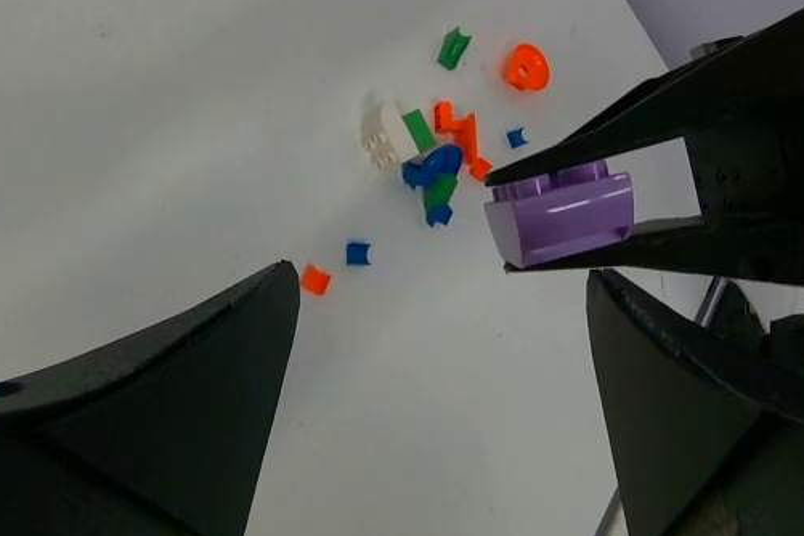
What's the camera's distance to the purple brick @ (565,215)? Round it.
16 centimeters.
